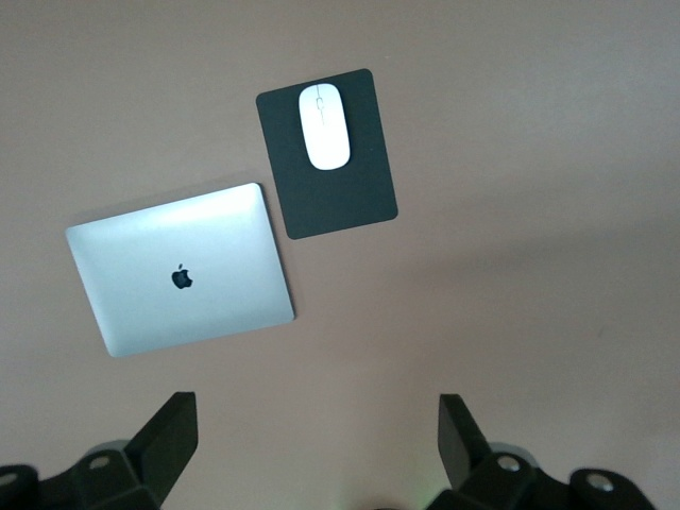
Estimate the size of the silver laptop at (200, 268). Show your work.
Actual size: about 30.2 cm
Opposite edges: (88, 296), (276, 250)
Size in the image = sqrt((276 - 88)^2 + (296 - 250)^2) = 194 px
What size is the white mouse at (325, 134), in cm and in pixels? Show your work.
Actual size: about 11.2 cm
Opposite edges: (317, 84), (331, 169)
Size in the image = sqrt((331 - 317)^2 + (169 - 84)^2) = 86 px
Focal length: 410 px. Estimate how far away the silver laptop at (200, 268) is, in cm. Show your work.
Depth = focal length * actual size / size in the image = 410 * 30.2 / 194 = 63.8 cm
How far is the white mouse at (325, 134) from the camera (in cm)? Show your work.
Depth = focal length * actual size / size in the image = 410 * 11.2 / 86 = 53.4 cm
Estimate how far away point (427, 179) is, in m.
0.580
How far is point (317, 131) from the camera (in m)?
0.554
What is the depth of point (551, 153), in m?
0.568
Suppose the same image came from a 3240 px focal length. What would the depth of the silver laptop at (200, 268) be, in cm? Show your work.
Depth = focal length * actual size / size in the image = 3240 * 30.2 / 194 = 504.4 cm
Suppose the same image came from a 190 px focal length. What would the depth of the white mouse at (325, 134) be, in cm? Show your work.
Depth = focal length * actual size / size in the image = 190 * 11.2 / 86 = 24.7 cm
